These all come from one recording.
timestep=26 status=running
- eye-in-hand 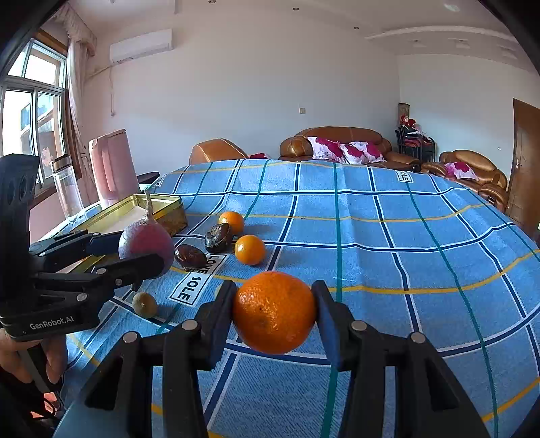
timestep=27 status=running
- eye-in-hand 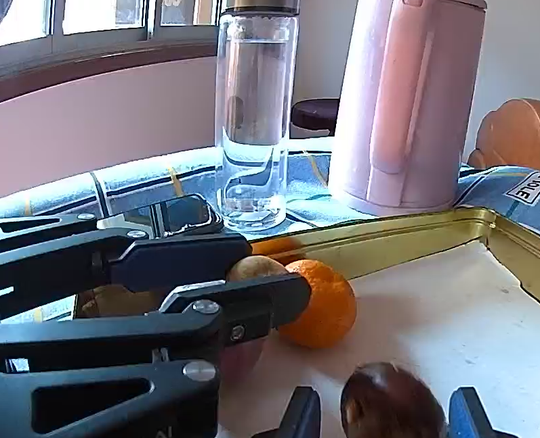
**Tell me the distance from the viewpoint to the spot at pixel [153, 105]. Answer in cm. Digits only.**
156.0

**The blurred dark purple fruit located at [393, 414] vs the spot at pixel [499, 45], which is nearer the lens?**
blurred dark purple fruit located at [393, 414]

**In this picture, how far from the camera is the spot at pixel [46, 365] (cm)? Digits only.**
8.1

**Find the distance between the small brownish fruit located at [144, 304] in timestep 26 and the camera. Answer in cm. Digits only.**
16.4

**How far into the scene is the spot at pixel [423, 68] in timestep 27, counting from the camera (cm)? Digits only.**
28.9

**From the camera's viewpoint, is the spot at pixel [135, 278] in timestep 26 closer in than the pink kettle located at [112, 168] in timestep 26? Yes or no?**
yes

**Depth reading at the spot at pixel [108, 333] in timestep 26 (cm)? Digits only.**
14.5

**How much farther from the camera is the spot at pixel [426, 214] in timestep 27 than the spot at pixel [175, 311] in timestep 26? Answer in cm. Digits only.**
8.3

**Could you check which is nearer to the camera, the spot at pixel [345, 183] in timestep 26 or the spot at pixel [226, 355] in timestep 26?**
spot at pixel [226, 355] in timestep 26

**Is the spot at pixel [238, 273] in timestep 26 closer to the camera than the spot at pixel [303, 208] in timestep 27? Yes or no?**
yes

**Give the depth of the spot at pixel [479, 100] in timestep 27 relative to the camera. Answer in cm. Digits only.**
210.1

